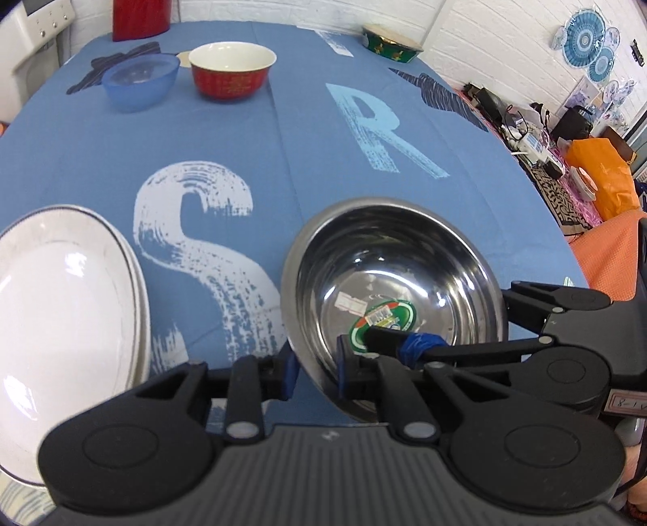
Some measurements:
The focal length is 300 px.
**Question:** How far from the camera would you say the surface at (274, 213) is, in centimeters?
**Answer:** Close to 24.6 cm.

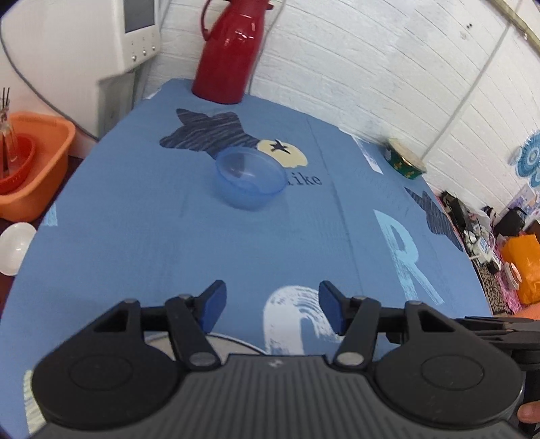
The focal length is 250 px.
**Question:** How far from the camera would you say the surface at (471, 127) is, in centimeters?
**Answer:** Close to 71.6 cm.

